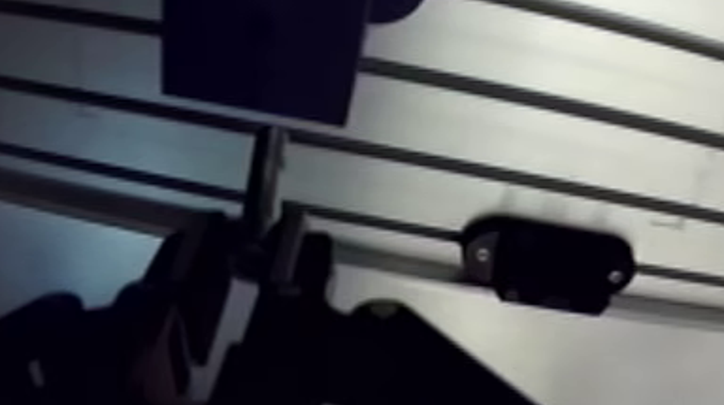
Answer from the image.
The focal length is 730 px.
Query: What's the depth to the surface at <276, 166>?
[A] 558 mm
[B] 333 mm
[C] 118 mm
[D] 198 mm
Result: D
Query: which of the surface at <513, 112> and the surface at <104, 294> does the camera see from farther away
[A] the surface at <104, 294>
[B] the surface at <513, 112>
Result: A
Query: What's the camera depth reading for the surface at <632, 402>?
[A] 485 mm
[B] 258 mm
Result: A
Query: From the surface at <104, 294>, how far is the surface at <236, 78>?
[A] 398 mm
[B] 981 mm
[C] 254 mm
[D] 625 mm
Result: C
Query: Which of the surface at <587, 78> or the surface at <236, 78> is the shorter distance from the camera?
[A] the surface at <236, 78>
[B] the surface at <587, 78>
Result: A
